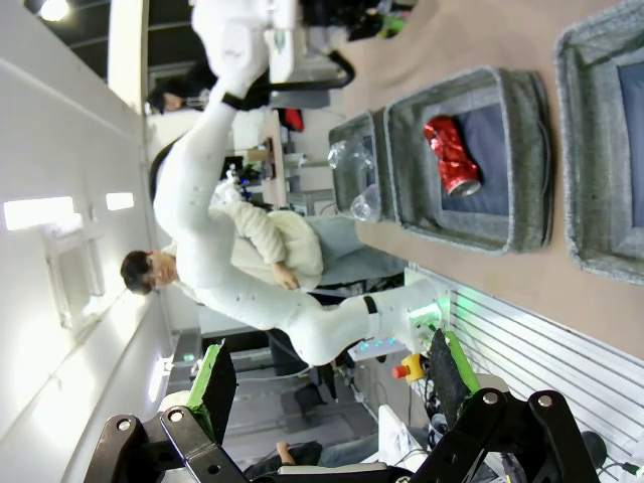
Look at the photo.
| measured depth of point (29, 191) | 76.5 inches |
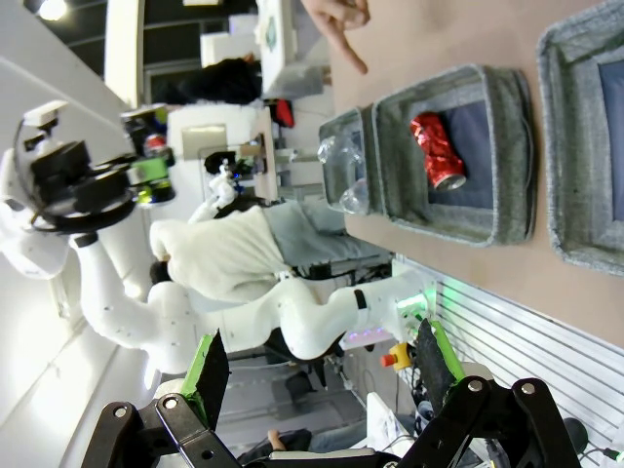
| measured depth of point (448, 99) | 19.4 inches |
